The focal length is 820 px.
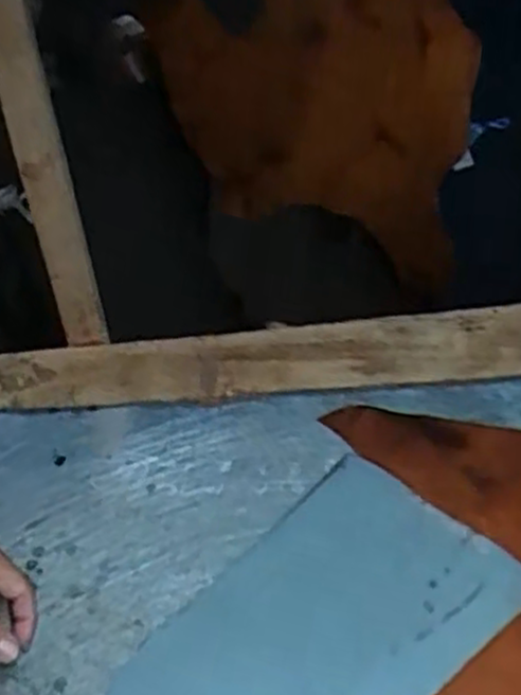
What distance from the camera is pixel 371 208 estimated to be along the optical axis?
1471mm

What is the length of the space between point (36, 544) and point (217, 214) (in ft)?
3.504

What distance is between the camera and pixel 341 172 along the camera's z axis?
1449mm

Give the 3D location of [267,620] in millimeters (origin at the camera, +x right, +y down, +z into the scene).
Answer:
(4, 185, 564)

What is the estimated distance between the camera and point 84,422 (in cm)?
70.1

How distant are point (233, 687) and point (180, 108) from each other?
3.989ft

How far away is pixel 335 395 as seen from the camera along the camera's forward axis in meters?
0.702

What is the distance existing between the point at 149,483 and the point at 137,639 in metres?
0.127

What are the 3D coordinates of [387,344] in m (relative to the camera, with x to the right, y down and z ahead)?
(0.116, -0.003, 0.765)

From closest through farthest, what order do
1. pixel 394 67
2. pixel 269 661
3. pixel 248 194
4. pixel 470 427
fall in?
pixel 269 661 → pixel 470 427 → pixel 394 67 → pixel 248 194

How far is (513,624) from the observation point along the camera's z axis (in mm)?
552

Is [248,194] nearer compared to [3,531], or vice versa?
[3,531]

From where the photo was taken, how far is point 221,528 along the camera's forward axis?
0.622m

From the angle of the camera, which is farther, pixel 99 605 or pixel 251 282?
pixel 251 282

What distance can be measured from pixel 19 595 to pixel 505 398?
0.411 m

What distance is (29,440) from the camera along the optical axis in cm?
69.4

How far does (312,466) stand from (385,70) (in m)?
0.838

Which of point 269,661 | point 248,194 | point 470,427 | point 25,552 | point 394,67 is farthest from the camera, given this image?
point 248,194

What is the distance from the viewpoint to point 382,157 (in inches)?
54.96

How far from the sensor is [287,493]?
0.643m

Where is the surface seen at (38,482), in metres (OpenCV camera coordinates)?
(-0.180, 0.109, 0.663)

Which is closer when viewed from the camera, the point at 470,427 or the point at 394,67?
the point at 470,427

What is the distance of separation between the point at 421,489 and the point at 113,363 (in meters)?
0.300
